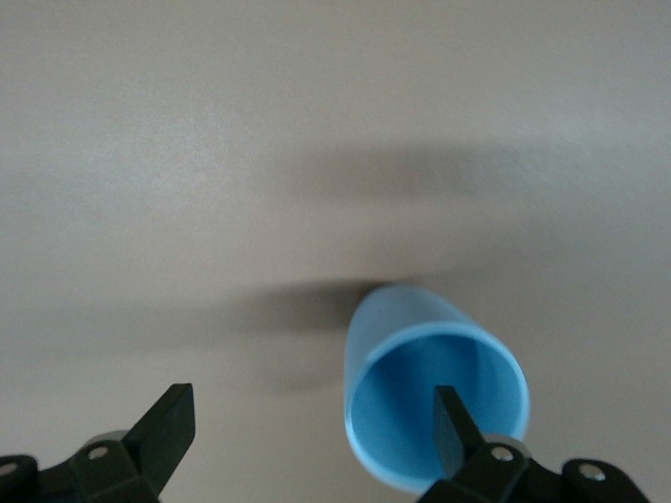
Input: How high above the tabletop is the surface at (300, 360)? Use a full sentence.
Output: The surface at (300, 360) is 0.000 metres above the tabletop.
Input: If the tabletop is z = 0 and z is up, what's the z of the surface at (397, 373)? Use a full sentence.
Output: Measured up from the tabletop, the surface at (397, 373) is at 0.018 metres.
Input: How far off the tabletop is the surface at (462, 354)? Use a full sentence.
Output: Measured up from the tabletop, the surface at (462, 354) is at 0.033 metres.
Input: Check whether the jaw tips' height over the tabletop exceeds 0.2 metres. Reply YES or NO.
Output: NO
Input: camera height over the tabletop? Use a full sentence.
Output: The camera is 0.249 metres above the tabletop.
